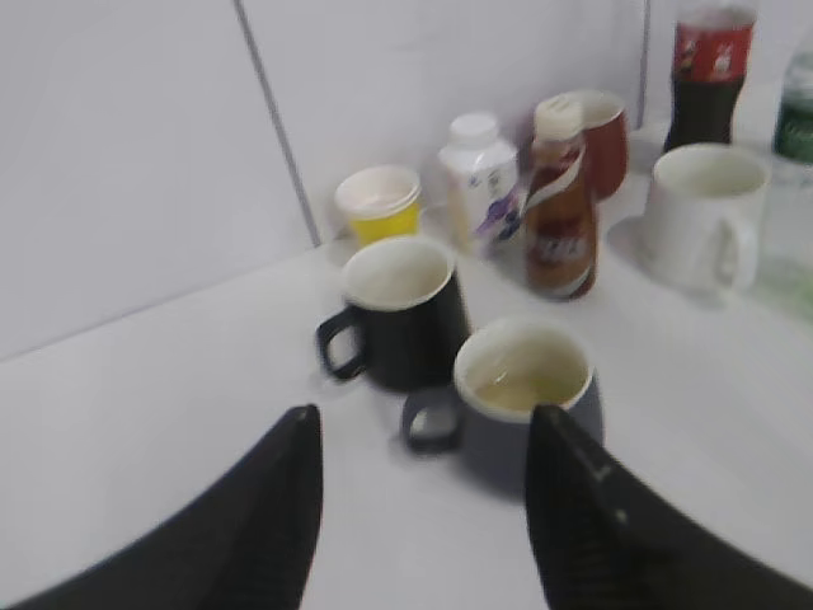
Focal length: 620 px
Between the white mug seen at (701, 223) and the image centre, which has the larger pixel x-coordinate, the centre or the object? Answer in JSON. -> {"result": "the object"}
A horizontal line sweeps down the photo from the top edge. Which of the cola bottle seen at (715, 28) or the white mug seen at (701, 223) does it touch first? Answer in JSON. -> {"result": "the cola bottle"}
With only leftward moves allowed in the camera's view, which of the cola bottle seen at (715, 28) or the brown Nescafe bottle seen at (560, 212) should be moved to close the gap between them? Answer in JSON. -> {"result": "the cola bottle"}
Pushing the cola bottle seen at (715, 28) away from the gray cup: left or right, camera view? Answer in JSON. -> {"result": "right"}
